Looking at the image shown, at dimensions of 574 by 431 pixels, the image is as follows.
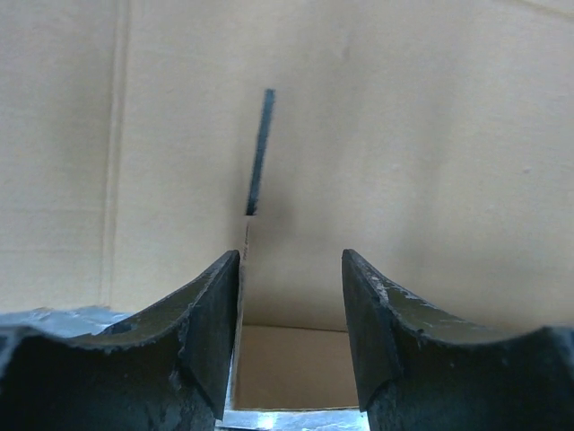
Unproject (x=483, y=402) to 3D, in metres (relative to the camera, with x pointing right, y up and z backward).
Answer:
(0.025, -0.024, -0.045)

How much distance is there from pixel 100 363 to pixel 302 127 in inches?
5.43

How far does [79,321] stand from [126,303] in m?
0.03

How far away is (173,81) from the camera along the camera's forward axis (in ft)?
0.50

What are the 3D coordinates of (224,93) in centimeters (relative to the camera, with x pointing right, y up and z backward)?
(-3.0, 5.4, -15.7)

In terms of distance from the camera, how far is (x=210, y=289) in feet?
0.34

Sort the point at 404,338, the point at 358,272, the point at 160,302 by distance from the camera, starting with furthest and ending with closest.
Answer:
1. the point at 358,272
2. the point at 160,302
3. the point at 404,338

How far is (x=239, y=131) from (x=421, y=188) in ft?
0.32

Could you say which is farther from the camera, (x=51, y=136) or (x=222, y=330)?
(x=51, y=136)

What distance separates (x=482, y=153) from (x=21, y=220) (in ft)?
0.75

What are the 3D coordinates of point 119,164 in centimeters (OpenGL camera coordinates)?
(-7.9, 2.3, -15.9)

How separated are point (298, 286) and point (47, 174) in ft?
0.43

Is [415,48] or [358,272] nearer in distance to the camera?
[358,272]

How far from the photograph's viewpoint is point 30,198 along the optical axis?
161 millimetres

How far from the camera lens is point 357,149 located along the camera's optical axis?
172 millimetres

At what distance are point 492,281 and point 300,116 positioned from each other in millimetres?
149

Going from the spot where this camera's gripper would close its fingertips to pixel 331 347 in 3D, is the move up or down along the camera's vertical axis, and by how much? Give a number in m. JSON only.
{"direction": "down", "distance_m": 0.051}

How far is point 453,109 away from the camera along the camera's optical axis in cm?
17.2

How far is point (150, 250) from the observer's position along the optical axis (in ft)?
0.57

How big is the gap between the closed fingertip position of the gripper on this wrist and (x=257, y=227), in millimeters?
35

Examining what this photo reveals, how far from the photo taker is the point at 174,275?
0.595 feet

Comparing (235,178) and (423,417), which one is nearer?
(423,417)

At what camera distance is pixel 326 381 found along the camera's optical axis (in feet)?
0.51

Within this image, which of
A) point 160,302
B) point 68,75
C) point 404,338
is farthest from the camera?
point 68,75

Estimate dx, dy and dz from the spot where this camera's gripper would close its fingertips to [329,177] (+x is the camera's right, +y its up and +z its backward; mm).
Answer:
(21, 38, -25)

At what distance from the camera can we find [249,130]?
163 millimetres

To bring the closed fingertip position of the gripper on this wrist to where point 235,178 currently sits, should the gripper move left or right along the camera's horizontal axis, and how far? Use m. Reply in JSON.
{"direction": "left", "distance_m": 0.025}
